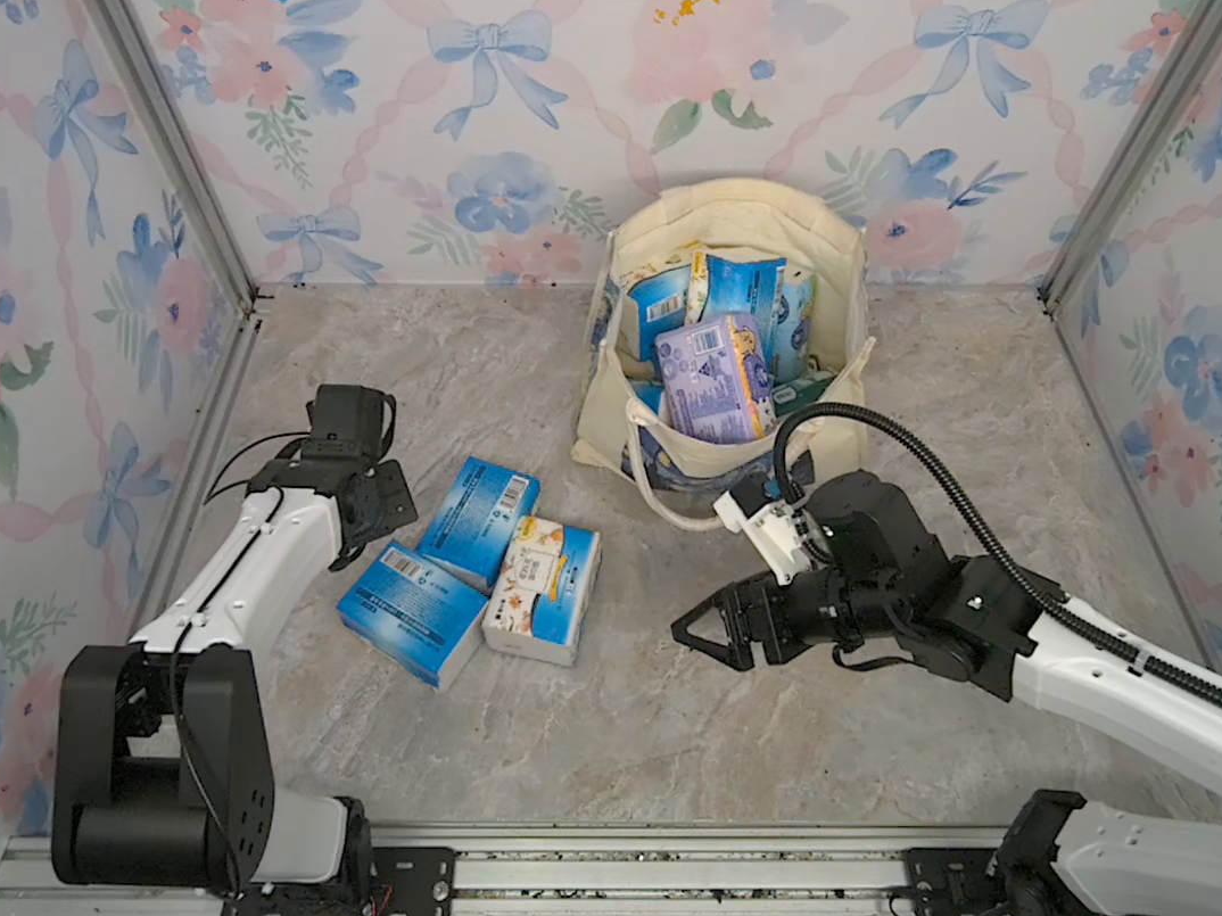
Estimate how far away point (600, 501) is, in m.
1.020
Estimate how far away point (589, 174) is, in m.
1.123
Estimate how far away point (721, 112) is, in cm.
105.6
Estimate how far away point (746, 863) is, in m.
0.788
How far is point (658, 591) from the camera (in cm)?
94.8
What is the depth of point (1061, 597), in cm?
55.3
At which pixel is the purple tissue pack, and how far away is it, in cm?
(716, 377), 84.4 cm
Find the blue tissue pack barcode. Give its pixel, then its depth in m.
(733, 287), 0.896 m
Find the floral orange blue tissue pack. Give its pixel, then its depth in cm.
(545, 584), 87.5 cm
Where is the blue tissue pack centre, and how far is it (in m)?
(471, 535), 0.910 m
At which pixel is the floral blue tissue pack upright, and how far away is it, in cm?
(793, 295), 95.2 cm
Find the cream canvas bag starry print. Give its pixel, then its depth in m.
(729, 340), 0.834 m
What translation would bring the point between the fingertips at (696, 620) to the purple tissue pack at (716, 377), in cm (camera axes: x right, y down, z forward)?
3.0, -21.6, 9.3
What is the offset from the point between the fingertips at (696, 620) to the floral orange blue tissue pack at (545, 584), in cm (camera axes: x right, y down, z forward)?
-14.2, -0.3, 12.3
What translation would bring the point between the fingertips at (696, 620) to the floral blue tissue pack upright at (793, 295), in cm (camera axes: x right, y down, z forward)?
13.1, -30.8, 20.0
